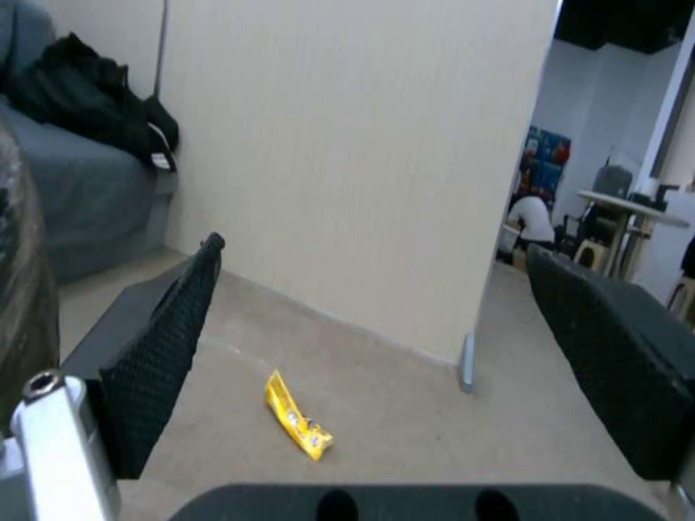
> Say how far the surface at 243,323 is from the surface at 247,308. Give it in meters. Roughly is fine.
0.10 meters
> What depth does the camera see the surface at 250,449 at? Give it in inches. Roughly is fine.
28 inches
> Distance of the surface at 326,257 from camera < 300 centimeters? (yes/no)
yes
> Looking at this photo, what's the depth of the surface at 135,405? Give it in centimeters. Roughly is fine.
7 centimeters
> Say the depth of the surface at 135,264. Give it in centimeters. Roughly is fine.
122 centimeters
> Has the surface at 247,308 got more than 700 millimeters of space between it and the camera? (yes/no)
yes
